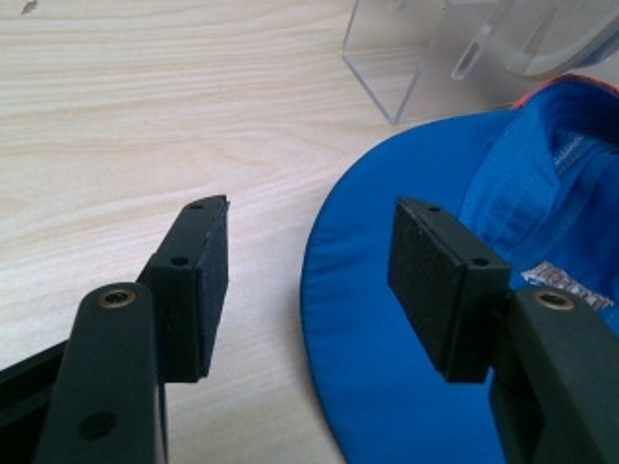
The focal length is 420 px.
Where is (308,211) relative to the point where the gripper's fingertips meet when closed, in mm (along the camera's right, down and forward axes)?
(-3, -11, 76)

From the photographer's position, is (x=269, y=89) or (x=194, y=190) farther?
(x=269, y=89)

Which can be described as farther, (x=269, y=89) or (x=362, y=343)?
(x=269, y=89)

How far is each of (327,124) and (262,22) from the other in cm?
9.8

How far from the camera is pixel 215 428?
130 mm

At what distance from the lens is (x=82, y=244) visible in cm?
15.5

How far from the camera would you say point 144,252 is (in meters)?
0.159

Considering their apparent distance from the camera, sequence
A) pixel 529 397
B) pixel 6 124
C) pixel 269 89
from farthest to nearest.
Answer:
1. pixel 269 89
2. pixel 6 124
3. pixel 529 397

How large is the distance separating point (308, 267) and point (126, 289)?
77mm

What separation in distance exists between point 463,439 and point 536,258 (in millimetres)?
91

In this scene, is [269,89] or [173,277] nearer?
[173,277]

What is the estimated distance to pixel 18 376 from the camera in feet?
0.209

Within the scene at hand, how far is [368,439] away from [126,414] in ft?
0.350

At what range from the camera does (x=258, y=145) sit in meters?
0.204

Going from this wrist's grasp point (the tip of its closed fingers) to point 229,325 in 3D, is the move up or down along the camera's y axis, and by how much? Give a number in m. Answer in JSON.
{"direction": "down", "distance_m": 0.032}

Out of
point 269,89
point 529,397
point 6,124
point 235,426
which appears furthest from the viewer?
point 269,89

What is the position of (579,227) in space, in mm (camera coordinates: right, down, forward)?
(121, -2, 195)

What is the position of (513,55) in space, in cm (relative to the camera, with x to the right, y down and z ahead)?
(10.7, -9.3, 22.6)

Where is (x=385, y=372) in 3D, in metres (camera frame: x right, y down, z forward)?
(0.026, 0.049, 0.147)

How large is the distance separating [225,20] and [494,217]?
199mm

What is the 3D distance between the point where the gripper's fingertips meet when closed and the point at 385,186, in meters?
0.054

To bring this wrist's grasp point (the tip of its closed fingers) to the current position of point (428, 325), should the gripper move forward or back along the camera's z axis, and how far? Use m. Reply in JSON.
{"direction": "back", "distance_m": 0.019}

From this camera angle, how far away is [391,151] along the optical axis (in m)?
0.156

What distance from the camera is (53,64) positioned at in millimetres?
206

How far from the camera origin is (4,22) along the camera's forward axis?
0.714ft

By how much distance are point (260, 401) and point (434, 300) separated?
0.252 feet

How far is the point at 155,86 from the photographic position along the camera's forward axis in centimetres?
21.3
